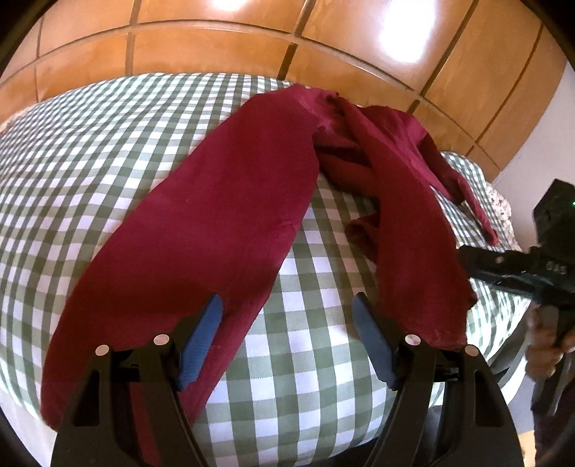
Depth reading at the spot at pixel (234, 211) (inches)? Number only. 6.6
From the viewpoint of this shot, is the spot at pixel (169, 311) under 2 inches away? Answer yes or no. no
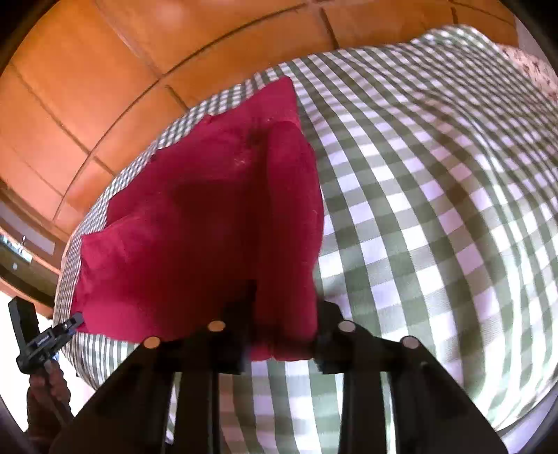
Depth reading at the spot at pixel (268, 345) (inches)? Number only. 3.8
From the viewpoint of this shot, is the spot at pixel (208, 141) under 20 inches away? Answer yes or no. yes
